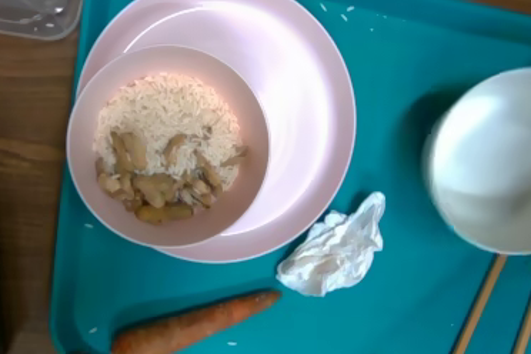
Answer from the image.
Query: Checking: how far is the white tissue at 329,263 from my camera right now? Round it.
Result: The z-distance from the camera to the white tissue at 329,263 is 33cm.
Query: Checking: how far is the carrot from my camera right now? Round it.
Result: The z-distance from the camera to the carrot is 32cm.
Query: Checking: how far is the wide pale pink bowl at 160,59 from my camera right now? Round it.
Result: The z-distance from the camera to the wide pale pink bowl at 160,59 is 28cm.
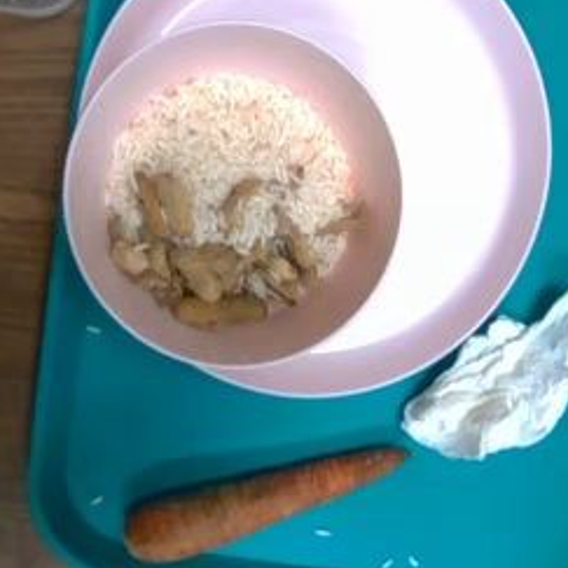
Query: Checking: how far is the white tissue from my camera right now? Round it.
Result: The z-distance from the camera to the white tissue is 32cm.
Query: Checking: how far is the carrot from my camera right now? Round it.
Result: The z-distance from the camera to the carrot is 32cm.
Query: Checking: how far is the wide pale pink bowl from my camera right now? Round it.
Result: The z-distance from the camera to the wide pale pink bowl is 27cm.
